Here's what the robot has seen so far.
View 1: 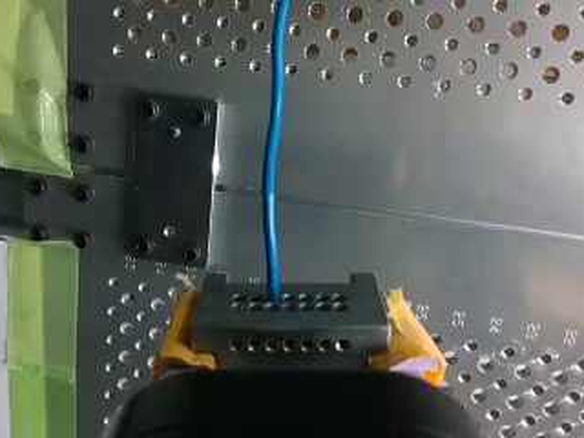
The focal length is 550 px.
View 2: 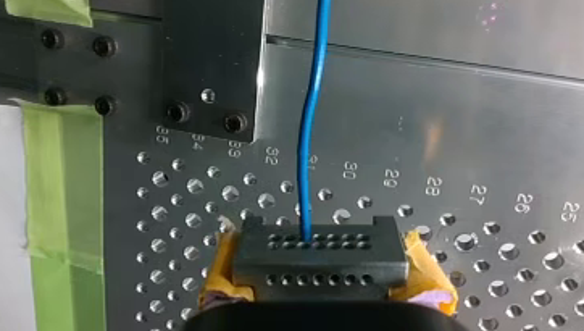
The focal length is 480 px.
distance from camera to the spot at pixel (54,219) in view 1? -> Roughly 34.3cm
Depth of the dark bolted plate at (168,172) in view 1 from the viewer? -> Roughly 31.9cm
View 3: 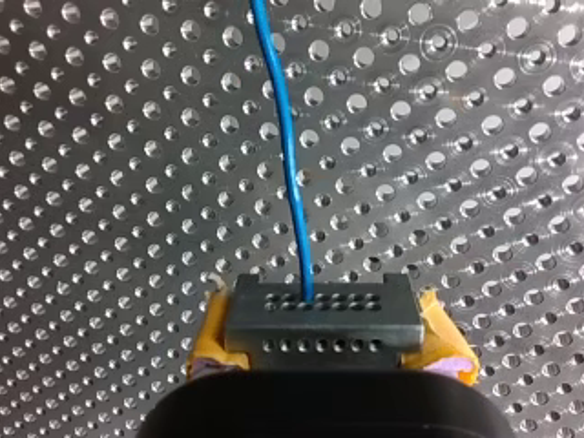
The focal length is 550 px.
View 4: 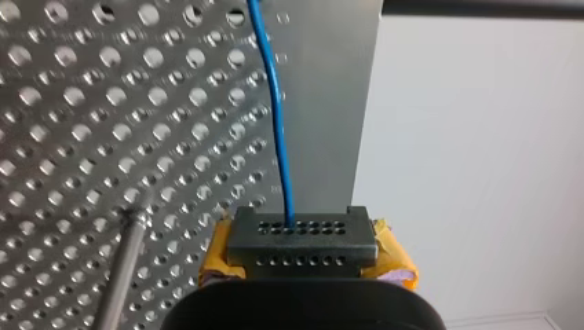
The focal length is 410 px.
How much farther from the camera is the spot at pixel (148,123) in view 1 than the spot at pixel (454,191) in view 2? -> 9.1cm
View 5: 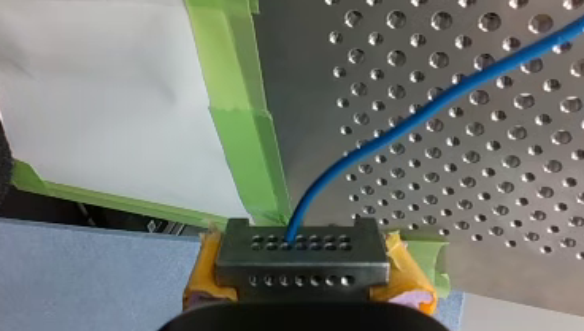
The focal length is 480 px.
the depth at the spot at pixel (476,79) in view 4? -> Roughly 95.5cm
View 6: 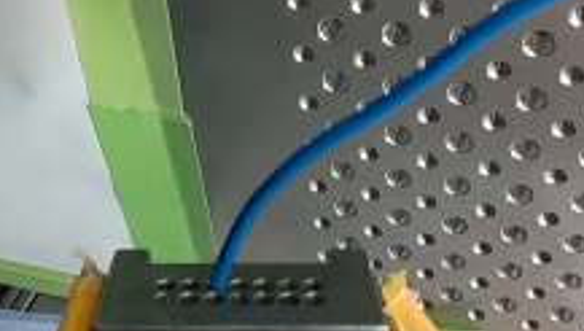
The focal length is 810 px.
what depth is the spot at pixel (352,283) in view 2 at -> Roughly 11.2cm
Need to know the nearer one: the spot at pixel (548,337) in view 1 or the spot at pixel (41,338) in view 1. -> The spot at pixel (548,337) in view 1
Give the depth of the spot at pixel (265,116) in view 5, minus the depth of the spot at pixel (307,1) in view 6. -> 4.9cm
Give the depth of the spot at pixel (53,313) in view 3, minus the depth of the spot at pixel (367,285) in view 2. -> 23.9cm
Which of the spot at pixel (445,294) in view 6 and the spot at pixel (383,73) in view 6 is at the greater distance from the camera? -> The spot at pixel (445,294) in view 6
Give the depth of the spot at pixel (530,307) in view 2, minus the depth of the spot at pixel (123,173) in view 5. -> -19.1cm
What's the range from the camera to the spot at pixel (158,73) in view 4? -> Roughly 20.5cm
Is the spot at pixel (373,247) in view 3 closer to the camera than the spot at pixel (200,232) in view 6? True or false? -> True
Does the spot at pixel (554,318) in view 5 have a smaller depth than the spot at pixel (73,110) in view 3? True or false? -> False
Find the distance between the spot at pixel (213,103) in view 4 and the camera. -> Roughly 21.7cm
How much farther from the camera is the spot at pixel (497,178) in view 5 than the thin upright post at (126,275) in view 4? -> 6.5cm
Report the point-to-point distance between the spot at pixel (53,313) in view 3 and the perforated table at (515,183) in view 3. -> Roughly 28.2cm
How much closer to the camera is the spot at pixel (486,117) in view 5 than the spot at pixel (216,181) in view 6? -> 7.8cm
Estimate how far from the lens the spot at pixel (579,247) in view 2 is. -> Roughly 21.6cm
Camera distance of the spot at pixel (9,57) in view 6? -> Roughly 31.3cm
